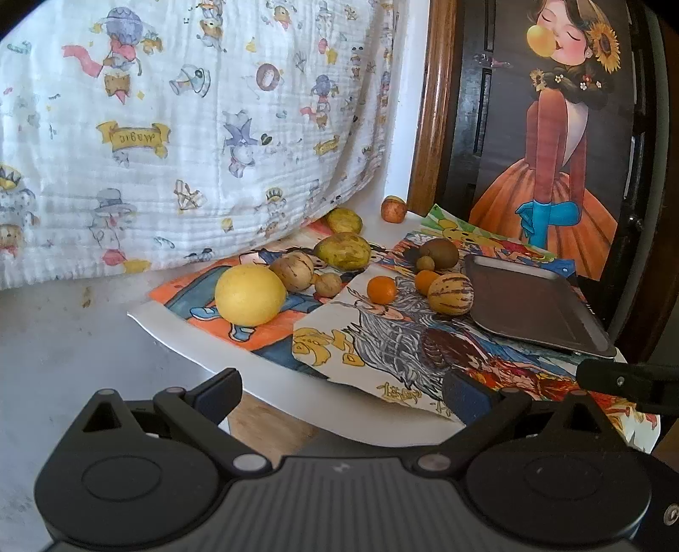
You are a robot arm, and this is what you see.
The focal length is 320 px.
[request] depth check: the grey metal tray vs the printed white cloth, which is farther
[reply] the grey metal tray
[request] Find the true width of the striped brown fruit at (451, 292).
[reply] 50 millimeters
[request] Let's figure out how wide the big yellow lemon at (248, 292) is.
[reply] 62 millimeters
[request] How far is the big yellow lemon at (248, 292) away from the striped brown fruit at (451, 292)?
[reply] 205 millimeters
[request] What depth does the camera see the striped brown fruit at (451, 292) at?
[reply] 321 millimeters
